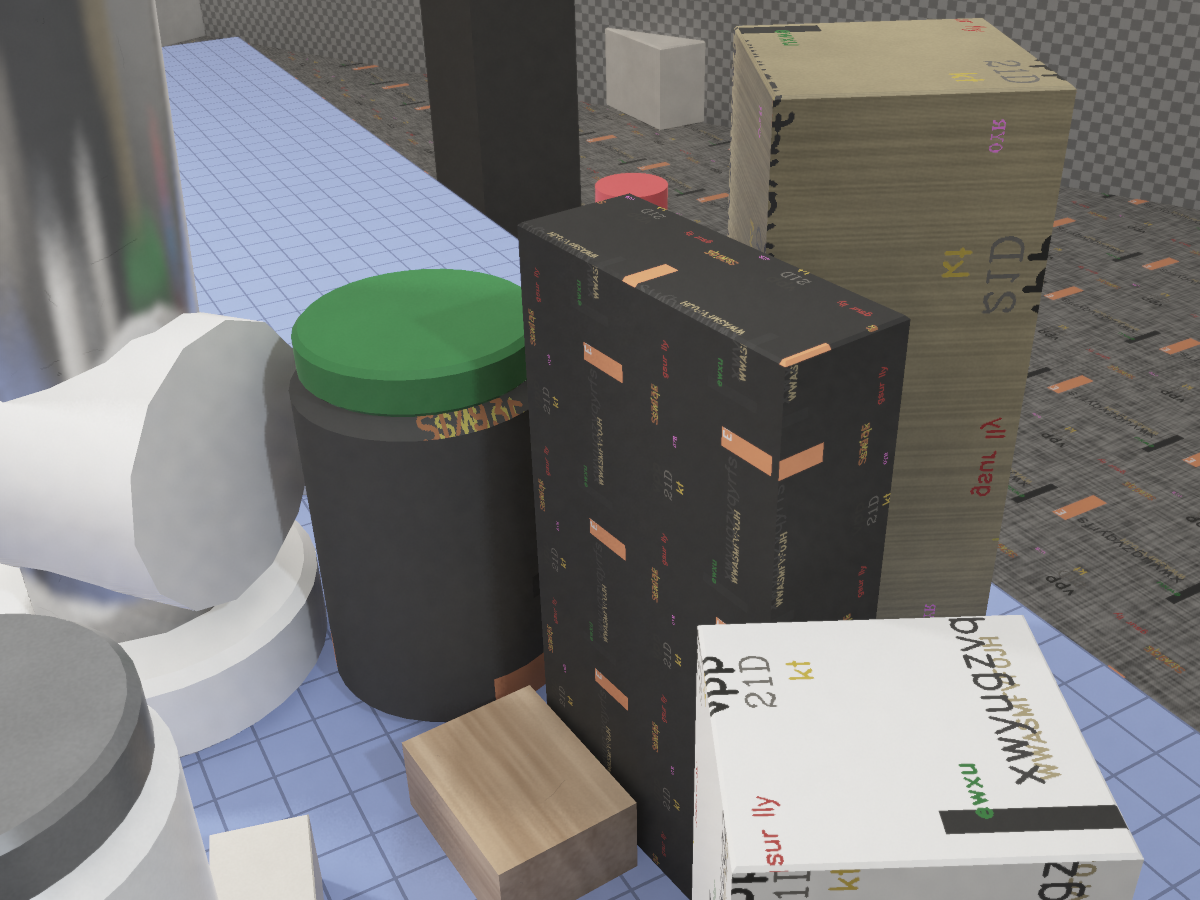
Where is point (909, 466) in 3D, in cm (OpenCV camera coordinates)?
(8.5, 0.5, 34.4)

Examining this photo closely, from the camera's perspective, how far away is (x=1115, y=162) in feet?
9.02

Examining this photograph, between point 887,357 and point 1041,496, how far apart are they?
5.255 ft

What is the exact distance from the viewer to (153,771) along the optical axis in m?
0.22

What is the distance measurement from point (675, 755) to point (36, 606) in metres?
0.22

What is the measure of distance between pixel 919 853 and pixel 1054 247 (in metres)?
2.52

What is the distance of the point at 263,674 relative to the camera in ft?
1.35

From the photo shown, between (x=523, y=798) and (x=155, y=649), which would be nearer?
(x=523, y=798)

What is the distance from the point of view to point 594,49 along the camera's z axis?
11.230 feet

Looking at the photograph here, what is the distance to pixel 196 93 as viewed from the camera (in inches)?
43.70

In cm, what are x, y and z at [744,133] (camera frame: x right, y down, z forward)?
(3.9, -8.6, 33.9)

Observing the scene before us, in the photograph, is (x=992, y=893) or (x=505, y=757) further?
(x=505, y=757)

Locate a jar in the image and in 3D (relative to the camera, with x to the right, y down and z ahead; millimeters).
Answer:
(422,488), at (-52, 11, 364)

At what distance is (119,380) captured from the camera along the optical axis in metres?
0.36

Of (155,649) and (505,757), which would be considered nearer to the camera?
(505,757)

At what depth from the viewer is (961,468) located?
0.34m

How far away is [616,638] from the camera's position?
34.0cm

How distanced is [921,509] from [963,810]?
0.14m
